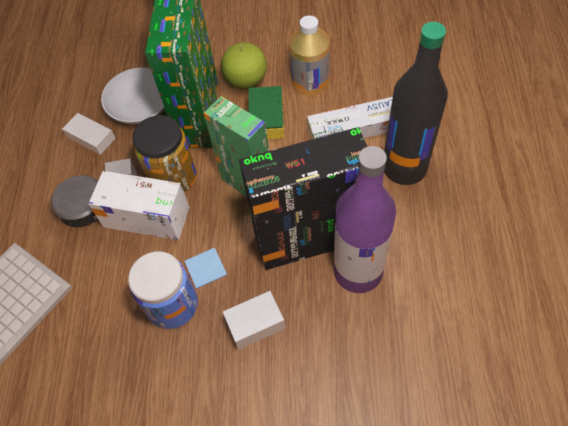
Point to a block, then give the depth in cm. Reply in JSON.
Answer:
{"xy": [254, 320], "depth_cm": 84.5}

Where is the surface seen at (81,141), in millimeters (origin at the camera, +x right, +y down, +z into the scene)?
(-357, -126, 1050)

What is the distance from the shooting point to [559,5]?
1.17 meters

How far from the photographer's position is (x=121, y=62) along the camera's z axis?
3.810 ft

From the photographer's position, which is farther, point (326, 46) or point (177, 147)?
point (326, 46)

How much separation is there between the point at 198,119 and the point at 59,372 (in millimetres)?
441

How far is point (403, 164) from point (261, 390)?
406mm

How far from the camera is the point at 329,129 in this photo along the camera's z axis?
1007 millimetres

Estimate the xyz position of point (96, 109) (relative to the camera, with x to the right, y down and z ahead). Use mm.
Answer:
(-348, -191, 1105)

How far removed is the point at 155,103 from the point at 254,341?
495 millimetres

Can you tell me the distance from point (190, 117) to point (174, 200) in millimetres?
153

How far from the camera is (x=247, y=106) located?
1089 millimetres

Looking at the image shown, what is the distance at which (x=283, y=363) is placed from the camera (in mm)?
850

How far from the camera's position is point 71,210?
95.7 cm

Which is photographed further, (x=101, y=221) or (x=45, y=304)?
(x=101, y=221)

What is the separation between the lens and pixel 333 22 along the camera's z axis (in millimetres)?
1183

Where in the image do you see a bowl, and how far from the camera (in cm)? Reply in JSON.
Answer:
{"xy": [132, 97], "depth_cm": 111.0}

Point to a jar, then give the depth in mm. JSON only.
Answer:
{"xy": [162, 290], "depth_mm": 795}

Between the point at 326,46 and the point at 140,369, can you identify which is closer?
the point at 140,369

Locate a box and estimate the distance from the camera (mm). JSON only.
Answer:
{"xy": [140, 205], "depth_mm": 906}

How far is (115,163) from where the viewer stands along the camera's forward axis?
39.12 inches
